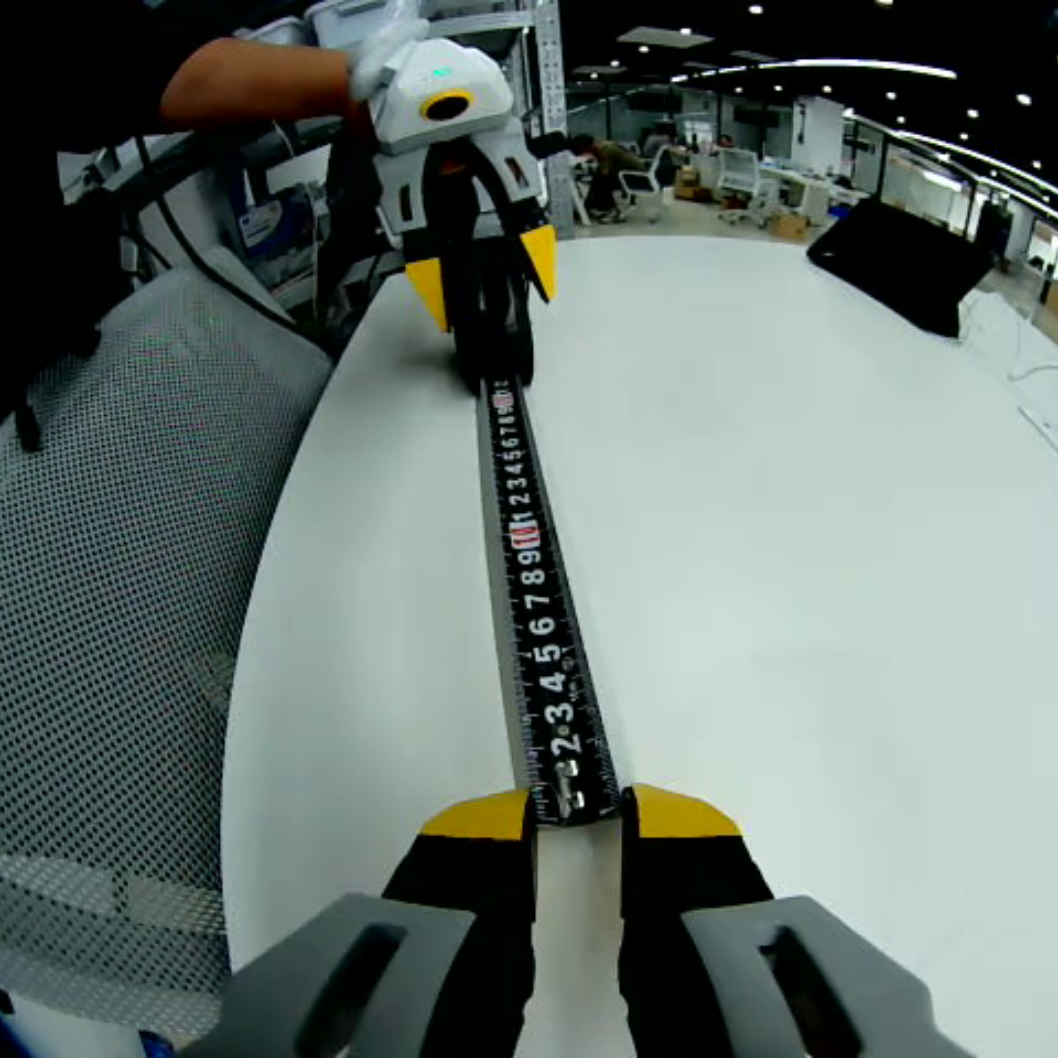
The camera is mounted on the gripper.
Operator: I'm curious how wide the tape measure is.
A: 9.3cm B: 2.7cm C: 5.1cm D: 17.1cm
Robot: B
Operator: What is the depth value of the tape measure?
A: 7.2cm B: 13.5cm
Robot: B
